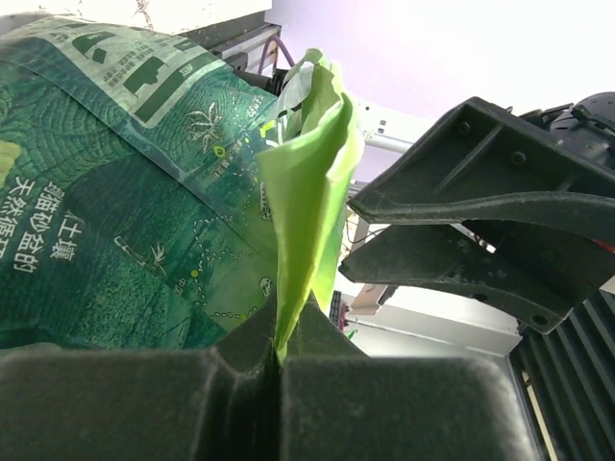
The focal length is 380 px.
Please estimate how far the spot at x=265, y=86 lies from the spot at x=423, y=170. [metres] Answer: 0.339 m.
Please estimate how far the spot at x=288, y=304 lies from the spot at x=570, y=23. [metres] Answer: 0.780 m.
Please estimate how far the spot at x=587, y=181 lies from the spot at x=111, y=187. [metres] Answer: 0.191 m.
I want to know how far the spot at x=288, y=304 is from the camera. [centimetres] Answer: 8.5 cm.
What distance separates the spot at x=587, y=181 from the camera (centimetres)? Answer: 16.0 cm.
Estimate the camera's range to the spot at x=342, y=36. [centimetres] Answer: 70.2 cm.
